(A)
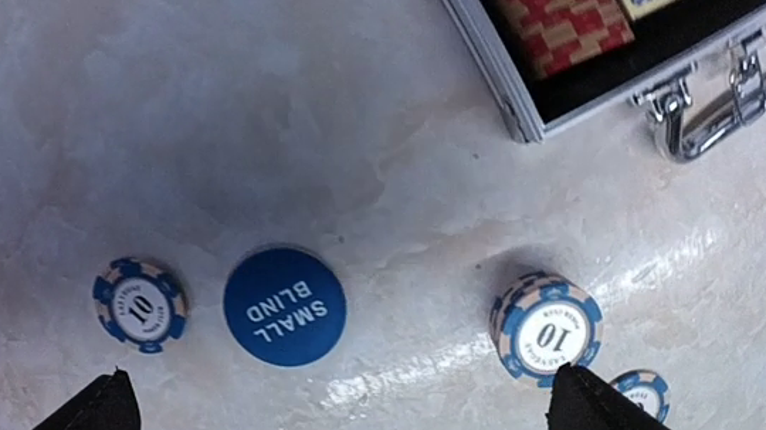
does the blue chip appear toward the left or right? left
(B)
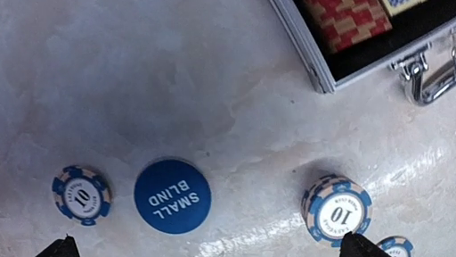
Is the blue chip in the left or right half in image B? left
